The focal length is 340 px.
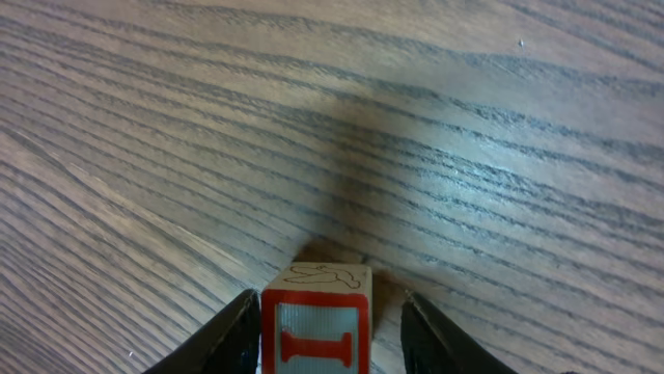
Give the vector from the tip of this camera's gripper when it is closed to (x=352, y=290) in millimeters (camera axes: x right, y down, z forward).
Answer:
(6, -7, -4)

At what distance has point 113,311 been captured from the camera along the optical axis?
13.3 centimetres

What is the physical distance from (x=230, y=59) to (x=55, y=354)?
0.458 feet

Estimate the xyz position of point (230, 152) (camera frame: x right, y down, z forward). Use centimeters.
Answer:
(-3.6, -1.2, 12.5)

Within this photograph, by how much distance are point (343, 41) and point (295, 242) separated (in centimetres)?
7.4

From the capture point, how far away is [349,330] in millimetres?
88

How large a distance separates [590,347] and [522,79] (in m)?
0.090

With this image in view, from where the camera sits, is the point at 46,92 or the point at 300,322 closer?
the point at 300,322

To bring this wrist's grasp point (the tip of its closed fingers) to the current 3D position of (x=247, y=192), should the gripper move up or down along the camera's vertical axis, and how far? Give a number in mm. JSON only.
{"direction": "up", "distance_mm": 32}

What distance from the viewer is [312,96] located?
120mm

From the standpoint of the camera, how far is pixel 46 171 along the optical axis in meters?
0.136

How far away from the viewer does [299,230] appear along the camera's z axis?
0.121 meters

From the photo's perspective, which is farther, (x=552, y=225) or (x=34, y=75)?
(x=34, y=75)

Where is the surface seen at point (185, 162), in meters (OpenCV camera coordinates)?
(-0.055, -0.009, 0.127)

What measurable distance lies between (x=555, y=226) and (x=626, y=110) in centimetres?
4.2

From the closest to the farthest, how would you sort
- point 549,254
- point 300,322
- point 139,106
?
point 300,322
point 549,254
point 139,106

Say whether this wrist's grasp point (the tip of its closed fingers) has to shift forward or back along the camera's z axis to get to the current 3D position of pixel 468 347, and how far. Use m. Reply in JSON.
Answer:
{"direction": "back", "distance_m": 0.033}

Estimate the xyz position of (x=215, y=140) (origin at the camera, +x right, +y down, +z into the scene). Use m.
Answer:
(-0.042, -0.017, 0.126)

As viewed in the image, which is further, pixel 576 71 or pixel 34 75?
pixel 34 75

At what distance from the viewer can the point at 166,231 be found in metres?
0.129

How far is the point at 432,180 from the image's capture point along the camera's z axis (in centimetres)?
11.5

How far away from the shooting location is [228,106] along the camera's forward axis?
12.5cm

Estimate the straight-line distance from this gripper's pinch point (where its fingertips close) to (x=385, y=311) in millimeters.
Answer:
32

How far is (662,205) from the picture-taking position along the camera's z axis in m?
0.105

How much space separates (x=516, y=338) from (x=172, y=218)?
5.09 inches

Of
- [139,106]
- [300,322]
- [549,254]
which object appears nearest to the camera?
[300,322]

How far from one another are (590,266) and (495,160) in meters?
0.045
